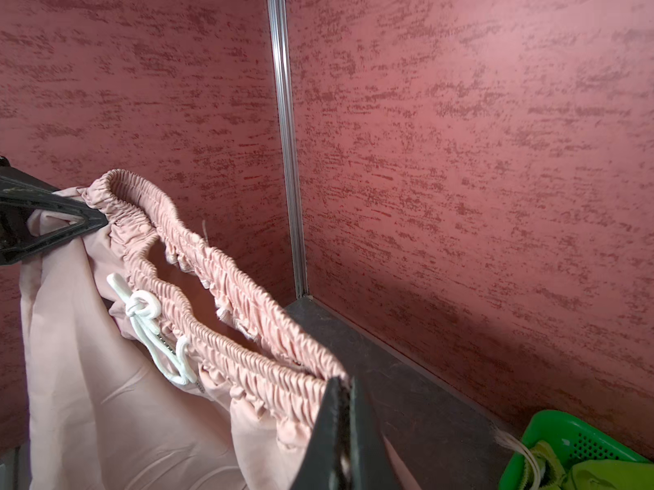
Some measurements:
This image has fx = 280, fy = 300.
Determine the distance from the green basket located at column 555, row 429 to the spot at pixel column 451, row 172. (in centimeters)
Roughly 50.6 cm in a straight line.
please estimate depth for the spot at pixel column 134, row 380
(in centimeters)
That's 25.2 cm.
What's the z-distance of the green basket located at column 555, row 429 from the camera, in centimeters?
I'd say 51.2 cm.
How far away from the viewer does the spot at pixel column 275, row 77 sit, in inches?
32.4 in from the camera.
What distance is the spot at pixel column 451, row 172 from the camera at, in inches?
That's 21.2 in.
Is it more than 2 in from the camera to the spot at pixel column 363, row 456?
yes
